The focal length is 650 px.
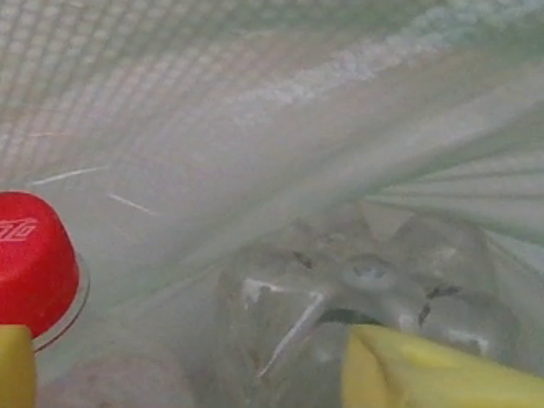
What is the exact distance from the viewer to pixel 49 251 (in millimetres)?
117

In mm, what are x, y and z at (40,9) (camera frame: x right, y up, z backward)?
(-38, 32, -99)

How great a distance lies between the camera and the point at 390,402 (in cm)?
8.0

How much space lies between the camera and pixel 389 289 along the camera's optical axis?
0.128 metres

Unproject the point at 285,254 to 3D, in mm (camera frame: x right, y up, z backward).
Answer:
(2, -10, -133)

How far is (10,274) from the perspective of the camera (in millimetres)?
112

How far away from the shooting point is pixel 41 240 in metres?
0.116

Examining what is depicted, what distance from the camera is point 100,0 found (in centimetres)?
10.0

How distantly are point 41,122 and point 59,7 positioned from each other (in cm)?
2.8

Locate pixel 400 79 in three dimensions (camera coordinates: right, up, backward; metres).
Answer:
(0.021, 0.021, -0.109)

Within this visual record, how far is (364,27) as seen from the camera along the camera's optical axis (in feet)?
0.333

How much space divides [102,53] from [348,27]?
0.043 meters

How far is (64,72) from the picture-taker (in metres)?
0.112

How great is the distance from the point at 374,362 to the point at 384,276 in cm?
4.6

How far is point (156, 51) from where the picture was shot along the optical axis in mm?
111
